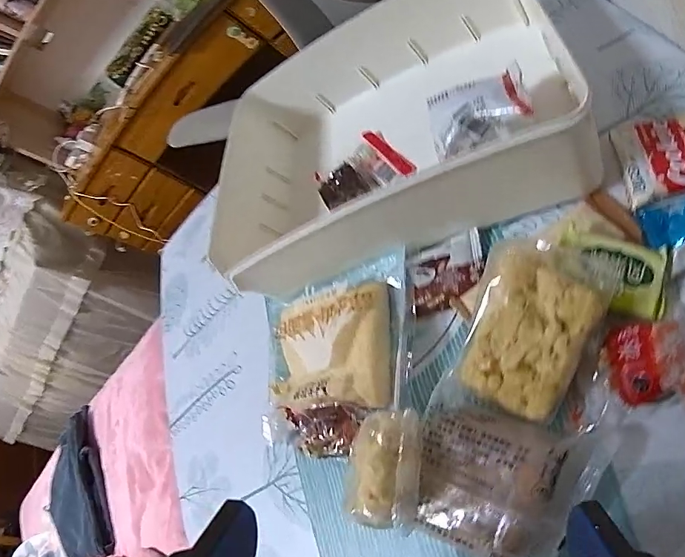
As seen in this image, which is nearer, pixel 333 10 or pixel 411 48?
pixel 411 48

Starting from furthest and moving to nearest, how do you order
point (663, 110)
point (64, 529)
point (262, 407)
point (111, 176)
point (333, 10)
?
point (111, 176)
point (64, 529)
point (333, 10)
point (262, 407)
point (663, 110)

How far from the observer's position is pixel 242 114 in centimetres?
46.8

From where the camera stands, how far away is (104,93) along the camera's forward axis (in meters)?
1.498

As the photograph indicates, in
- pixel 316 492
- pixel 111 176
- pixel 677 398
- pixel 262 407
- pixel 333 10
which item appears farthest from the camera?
pixel 111 176

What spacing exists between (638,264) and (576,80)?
0.115m

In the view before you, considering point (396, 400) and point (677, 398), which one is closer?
point (677, 398)

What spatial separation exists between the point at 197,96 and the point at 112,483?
38.34 inches

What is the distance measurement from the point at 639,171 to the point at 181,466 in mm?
520

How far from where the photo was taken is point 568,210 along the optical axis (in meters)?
0.277

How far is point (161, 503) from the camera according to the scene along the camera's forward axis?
703 millimetres

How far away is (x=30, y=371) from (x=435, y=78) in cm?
193.3

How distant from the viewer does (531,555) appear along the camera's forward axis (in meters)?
0.186

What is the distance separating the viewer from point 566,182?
0.258m

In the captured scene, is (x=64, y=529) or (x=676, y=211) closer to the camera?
(x=676, y=211)

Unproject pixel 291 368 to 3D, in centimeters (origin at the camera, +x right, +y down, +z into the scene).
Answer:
(-4.2, 7.2, 36.4)

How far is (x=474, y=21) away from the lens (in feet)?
1.253

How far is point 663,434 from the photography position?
0.188m

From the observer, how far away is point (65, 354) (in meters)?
1.600

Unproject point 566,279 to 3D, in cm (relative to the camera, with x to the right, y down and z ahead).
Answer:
(11.4, -0.3, 21.4)

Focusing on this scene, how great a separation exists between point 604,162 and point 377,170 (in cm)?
20.3

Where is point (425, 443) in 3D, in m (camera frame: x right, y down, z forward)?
(0.046, 0.092, 0.238)

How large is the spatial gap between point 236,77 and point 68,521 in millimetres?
1200
